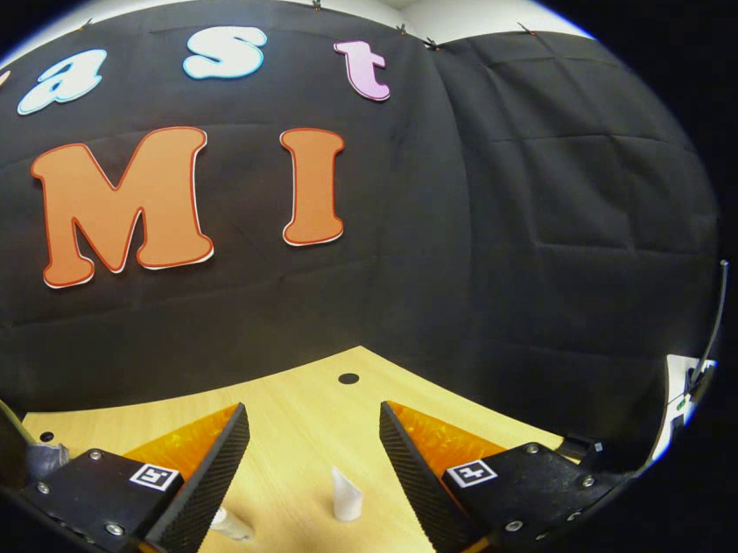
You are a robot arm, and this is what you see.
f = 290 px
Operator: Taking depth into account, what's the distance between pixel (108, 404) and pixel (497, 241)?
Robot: 1.237 m
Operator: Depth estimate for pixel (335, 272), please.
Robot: 0.723 m
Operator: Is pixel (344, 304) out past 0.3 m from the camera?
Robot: Yes
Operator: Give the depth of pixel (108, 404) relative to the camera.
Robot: 0.395 m
